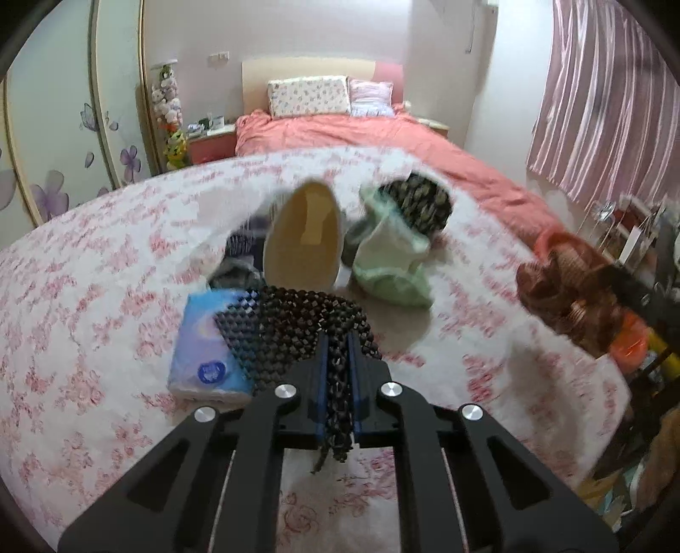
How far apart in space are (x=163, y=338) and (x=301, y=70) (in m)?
2.33

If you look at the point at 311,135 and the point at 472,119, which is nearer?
the point at 311,135

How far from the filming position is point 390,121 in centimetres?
180.5

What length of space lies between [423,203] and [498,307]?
0.12m

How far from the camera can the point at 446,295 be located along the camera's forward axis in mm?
205

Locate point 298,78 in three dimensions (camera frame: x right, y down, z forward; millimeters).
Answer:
(-338, -1648, 1678)

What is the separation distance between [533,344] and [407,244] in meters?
0.14

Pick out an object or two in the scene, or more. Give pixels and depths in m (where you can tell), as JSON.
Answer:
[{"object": "blue tissue pack", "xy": [204, 345], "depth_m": 0.134}, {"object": "flowered tablecloth", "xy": [85, 298]}]

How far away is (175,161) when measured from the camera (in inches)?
67.64

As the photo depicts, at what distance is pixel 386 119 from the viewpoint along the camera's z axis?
1856 millimetres

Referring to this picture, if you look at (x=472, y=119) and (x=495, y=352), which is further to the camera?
(x=472, y=119)

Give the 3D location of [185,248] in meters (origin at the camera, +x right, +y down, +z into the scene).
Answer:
(-0.153, -0.030, 0.228)

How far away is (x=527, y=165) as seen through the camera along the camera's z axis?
6.413 feet

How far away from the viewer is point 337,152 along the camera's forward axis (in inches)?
16.97

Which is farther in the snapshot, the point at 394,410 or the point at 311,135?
the point at 311,135

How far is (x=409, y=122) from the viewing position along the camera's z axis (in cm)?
184.2

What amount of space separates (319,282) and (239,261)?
69 mm

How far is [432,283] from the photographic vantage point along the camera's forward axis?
0.703 feet
